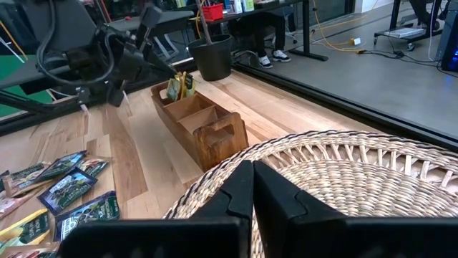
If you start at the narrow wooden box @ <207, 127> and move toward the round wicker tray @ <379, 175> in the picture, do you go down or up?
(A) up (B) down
(B)
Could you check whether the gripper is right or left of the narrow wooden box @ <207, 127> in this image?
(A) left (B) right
(B)
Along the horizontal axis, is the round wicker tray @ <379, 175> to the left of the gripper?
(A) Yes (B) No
(B)
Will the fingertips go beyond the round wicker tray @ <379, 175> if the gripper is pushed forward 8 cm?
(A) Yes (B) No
(B)
